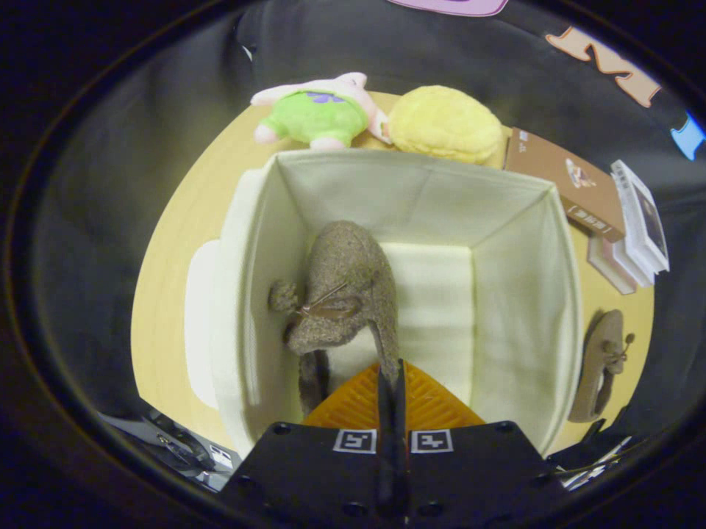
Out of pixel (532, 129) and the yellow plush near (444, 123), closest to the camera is the yellow plush near (444, 123).
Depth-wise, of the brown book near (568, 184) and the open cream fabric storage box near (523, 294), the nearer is the open cream fabric storage box.
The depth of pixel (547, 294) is 122 millimeters.
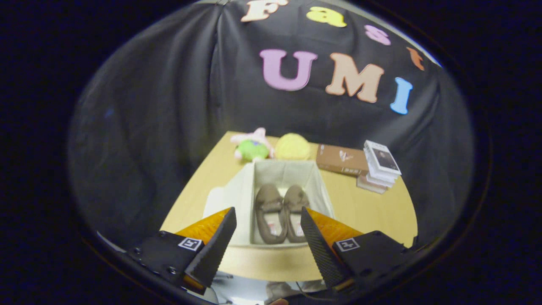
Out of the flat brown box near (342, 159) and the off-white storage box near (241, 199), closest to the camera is the off-white storage box.
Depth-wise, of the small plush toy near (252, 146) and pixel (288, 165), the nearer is pixel (288, 165).
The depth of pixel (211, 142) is 899 millimeters.
